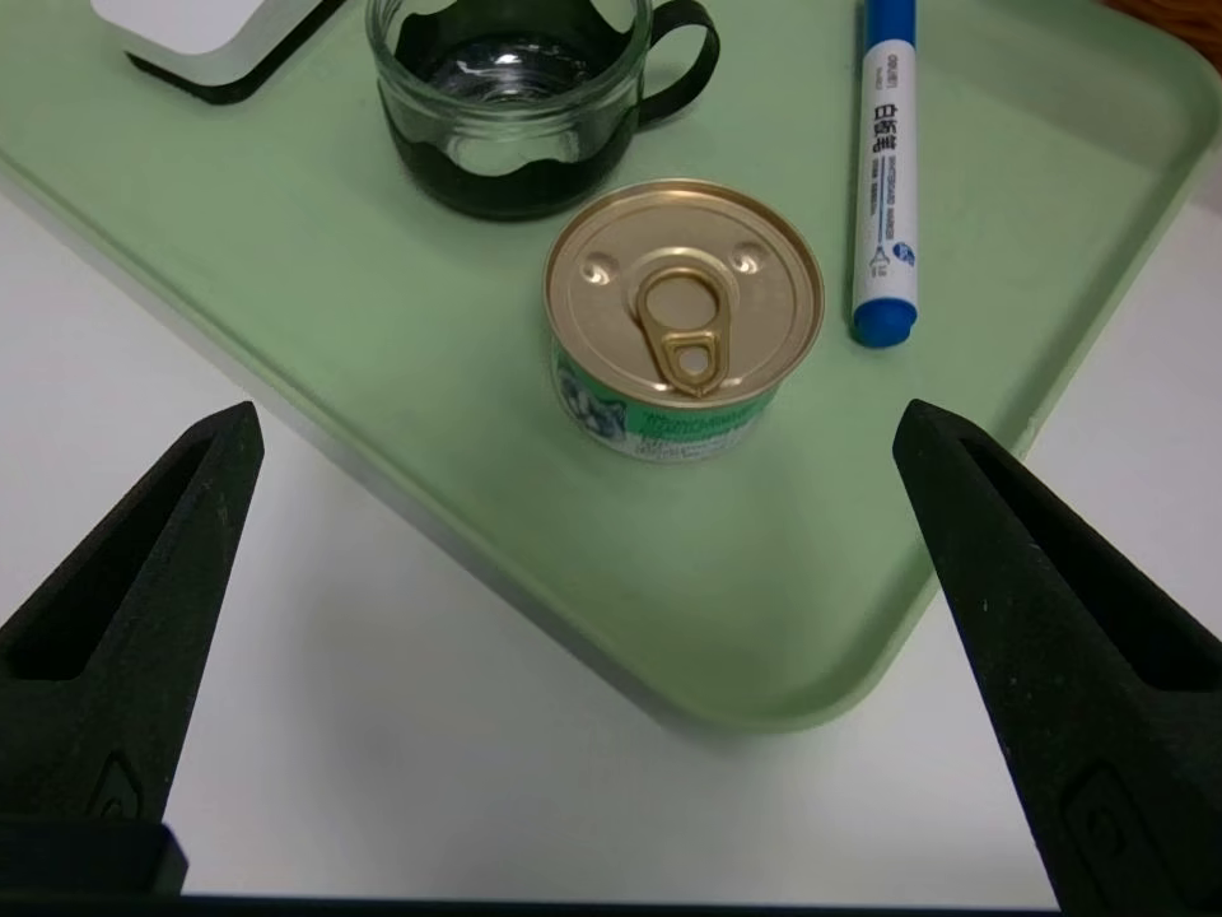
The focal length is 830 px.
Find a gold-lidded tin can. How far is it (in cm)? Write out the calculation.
Location: (681, 282)
Edges: (582, 426), (756, 200)
Span in pixels = sqrt((756 - 582)^2 + (426 - 200)^2) = 285 px
True span: about 7.1 cm
Distance from the camera = focal length * true span / span in pixels = 830 * 7.1 / 285 = 20.7 cm
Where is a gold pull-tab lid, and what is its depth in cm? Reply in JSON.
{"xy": [693, 352], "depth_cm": 19.1}
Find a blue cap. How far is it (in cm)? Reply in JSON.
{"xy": [885, 316], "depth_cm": 21.9}
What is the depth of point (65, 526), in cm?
21.9
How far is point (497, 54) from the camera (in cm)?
24.9
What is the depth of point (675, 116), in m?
0.267
